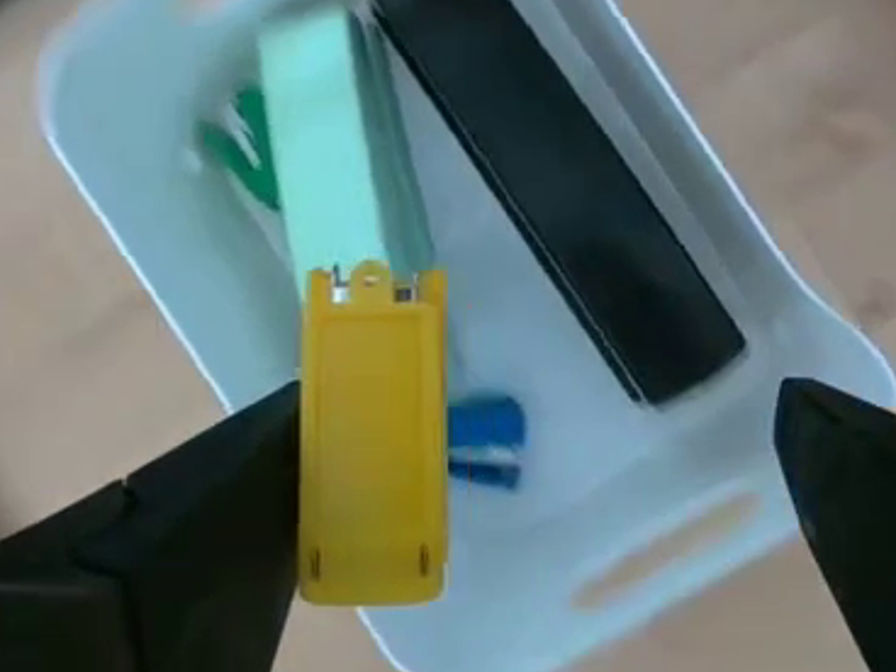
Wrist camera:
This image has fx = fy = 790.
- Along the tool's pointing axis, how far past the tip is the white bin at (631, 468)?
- Approximately 12.8 cm.
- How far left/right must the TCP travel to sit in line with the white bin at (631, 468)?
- Best guess: 4.2 cm to the right.
